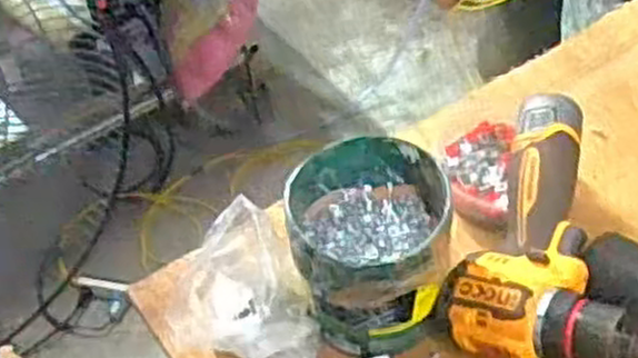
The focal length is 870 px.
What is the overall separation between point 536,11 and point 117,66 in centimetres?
81.4

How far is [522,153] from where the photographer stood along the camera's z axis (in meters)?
0.649

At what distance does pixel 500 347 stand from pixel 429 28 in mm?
1487

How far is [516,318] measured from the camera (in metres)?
0.579

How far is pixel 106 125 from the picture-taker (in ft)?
5.636

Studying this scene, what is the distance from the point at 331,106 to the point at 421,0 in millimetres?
325

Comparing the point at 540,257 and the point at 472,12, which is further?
the point at 472,12

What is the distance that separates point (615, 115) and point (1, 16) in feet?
4.082

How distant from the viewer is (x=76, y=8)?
1700 mm

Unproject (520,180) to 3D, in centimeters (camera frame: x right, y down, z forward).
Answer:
(15.1, 0.1, 64.2)

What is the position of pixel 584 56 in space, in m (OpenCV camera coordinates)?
(0.258, -0.119, 0.840)

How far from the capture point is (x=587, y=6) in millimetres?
1382

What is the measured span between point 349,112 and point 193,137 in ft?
1.155

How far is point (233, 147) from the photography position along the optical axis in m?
1.872

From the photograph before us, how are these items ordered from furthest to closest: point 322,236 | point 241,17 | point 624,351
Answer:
1. point 241,17
2. point 322,236
3. point 624,351

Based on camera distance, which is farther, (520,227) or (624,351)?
(520,227)

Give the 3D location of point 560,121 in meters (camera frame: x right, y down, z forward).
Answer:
(0.184, -0.044, 0.655)

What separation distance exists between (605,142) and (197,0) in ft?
3.705

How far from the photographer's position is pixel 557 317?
57.4 centimetres

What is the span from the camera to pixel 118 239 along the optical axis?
1.740m

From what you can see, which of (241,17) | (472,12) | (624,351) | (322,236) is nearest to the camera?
(624,351)

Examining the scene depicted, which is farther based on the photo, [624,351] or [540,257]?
[540,257]

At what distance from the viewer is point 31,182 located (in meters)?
1.594
